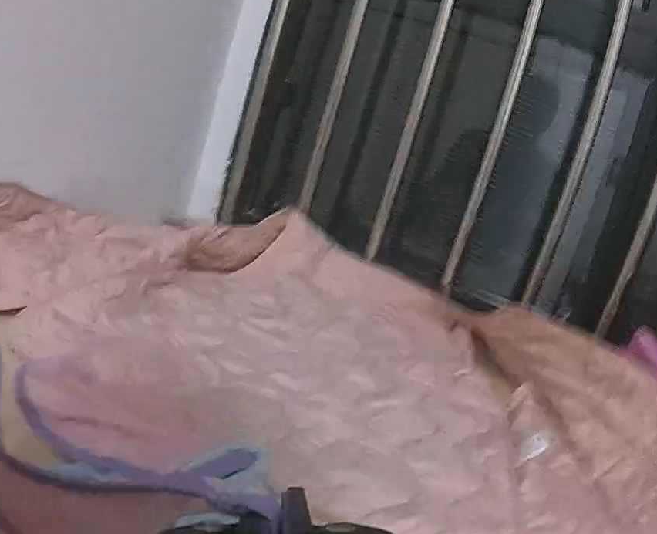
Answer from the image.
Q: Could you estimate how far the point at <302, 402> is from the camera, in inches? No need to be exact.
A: The camera is 21in from the point at <302, 402>.
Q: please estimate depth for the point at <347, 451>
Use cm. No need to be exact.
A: Somewhere near 48cm.
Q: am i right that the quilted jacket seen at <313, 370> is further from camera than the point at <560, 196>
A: No.
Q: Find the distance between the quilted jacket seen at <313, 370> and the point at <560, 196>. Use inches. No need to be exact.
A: That's roughly 19in.
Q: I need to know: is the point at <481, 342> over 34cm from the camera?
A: Yes.
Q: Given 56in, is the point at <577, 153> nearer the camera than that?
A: Yes.
